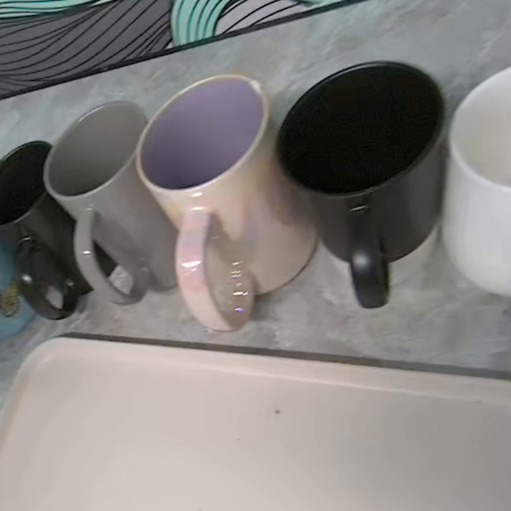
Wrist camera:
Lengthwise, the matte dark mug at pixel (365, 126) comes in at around 106 millimetres.
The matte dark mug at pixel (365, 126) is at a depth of 325 millimetres.
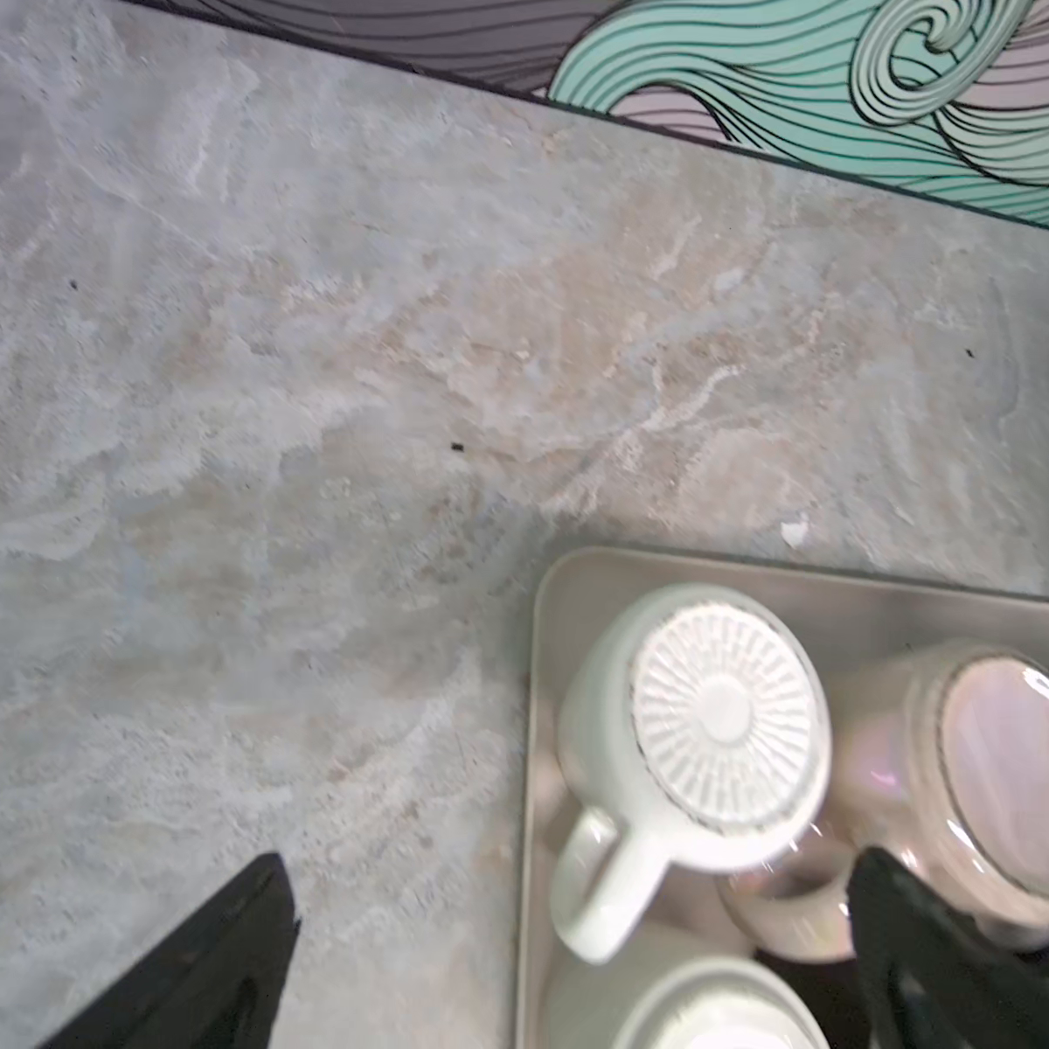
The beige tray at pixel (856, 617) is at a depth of 338 millimetres.
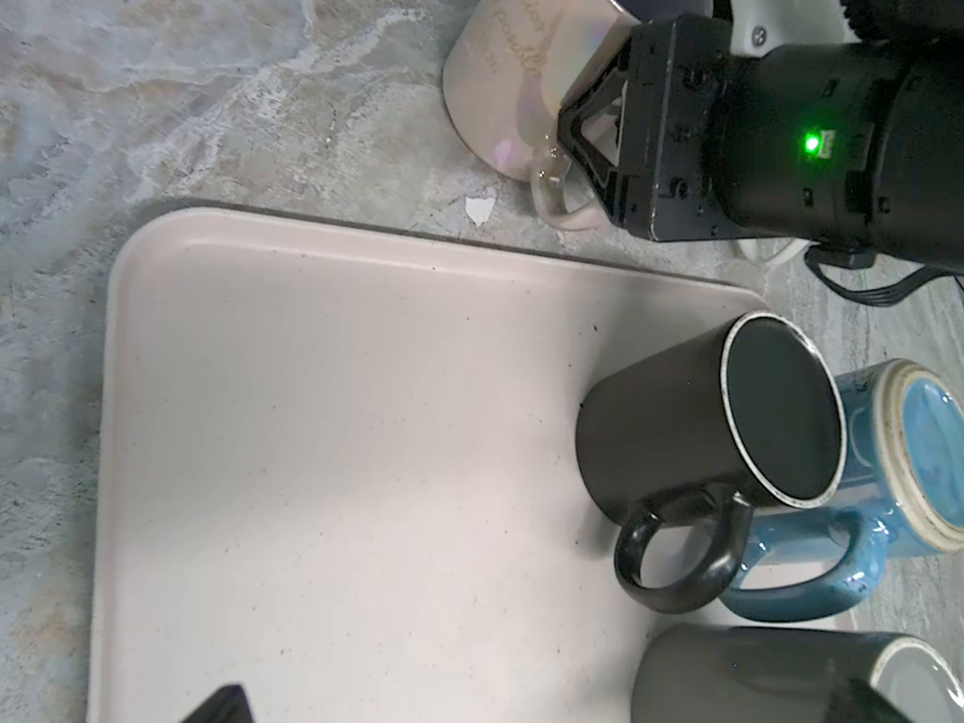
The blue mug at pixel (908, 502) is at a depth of 268 millimetres.
